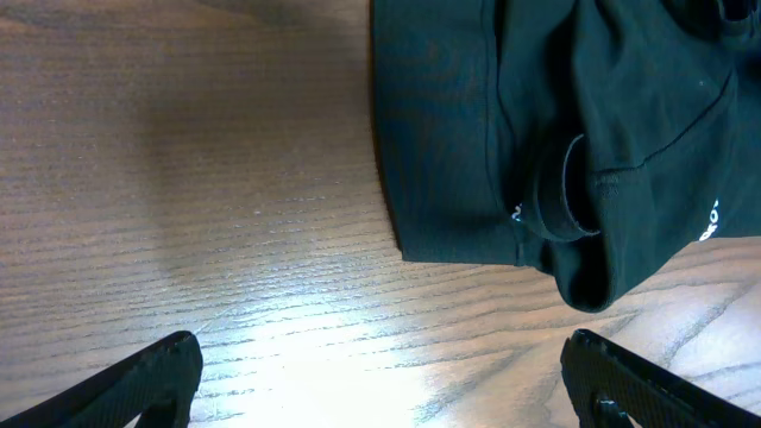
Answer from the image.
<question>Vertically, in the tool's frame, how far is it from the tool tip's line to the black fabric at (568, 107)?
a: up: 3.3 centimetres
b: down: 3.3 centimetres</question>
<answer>a</answer>
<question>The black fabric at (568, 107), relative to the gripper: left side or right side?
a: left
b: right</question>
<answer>b</answer>
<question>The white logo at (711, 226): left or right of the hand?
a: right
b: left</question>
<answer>a</answer>
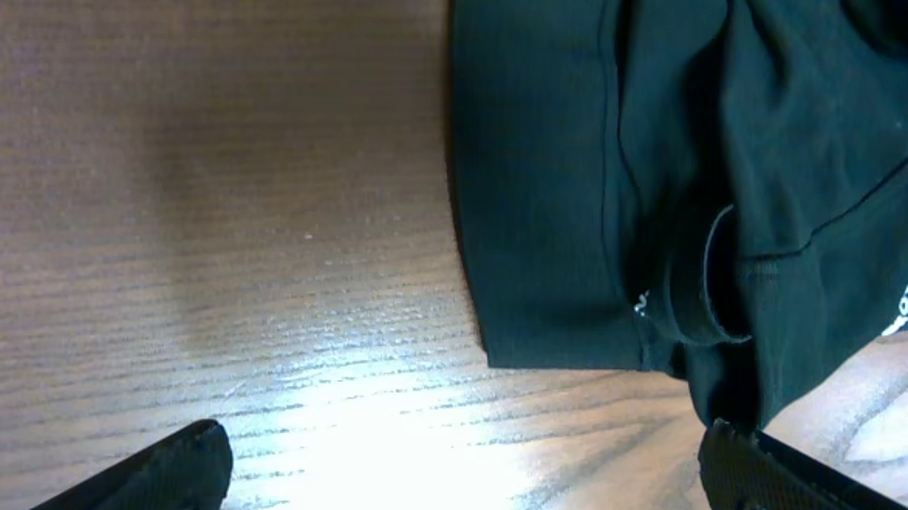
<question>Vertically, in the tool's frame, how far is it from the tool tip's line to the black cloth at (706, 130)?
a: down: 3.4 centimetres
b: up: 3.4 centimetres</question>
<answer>b</answer>
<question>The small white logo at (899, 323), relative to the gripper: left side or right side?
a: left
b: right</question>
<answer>b</answer>
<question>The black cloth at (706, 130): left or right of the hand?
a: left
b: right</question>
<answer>b</answer>
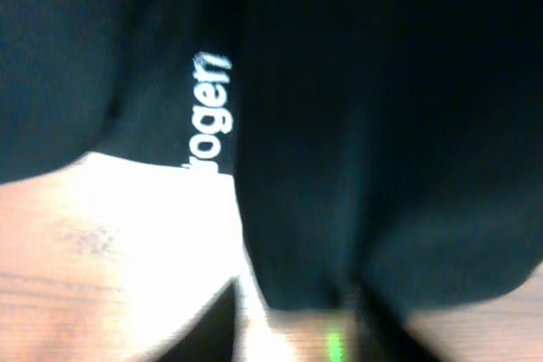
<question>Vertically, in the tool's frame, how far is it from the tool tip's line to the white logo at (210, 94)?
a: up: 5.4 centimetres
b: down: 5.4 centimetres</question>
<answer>a</answer>
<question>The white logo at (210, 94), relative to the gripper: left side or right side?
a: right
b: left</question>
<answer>b</answer>
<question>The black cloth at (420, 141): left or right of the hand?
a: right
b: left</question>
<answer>a</answer>
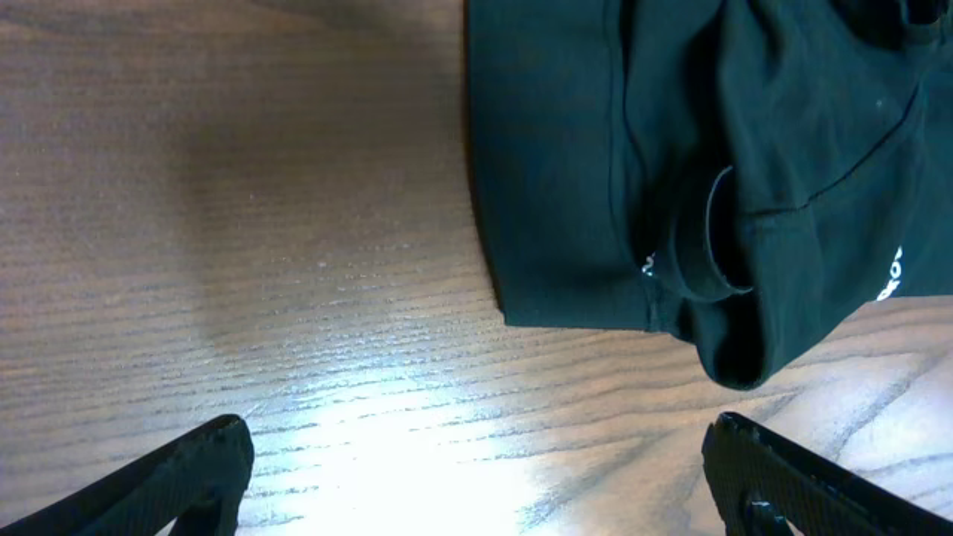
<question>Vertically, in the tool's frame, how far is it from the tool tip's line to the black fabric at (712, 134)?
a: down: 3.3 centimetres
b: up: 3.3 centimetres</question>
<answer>b</answer>
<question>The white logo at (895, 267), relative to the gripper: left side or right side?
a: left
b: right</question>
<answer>b</answer>
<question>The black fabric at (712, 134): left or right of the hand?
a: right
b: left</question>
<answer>a</answer>
